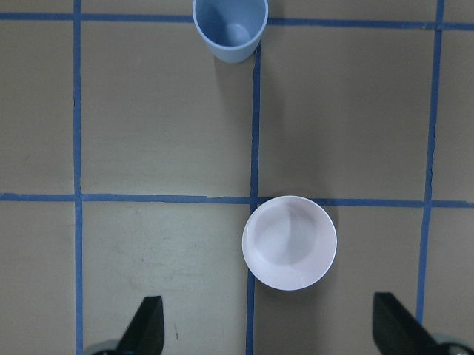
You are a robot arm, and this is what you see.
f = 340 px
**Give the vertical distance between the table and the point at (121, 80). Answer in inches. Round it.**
0

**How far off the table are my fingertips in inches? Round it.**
12

